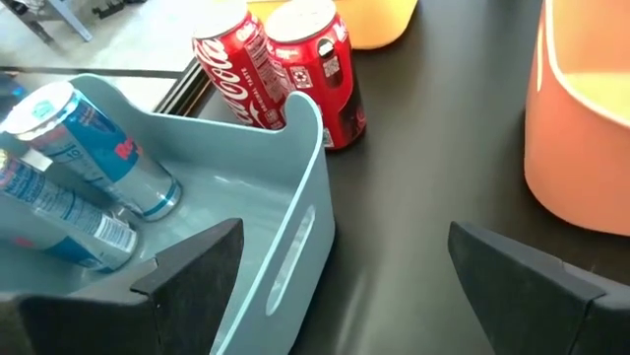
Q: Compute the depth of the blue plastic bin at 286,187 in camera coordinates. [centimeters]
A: 29.1 cm
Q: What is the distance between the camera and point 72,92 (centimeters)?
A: 23.2 cm
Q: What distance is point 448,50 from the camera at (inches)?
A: 14.0 in
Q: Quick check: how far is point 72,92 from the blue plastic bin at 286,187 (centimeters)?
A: 17.8 cm
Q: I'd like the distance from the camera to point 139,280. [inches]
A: 2.5 in
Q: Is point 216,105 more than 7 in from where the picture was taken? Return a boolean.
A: true
